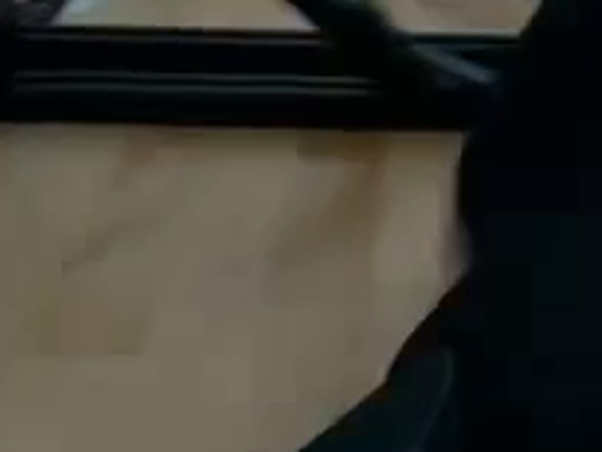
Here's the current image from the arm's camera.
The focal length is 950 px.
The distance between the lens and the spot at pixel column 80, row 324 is 15 inches.
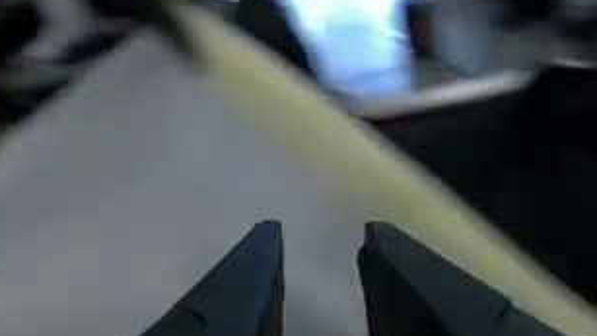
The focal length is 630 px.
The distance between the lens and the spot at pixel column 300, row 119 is 10 inches.
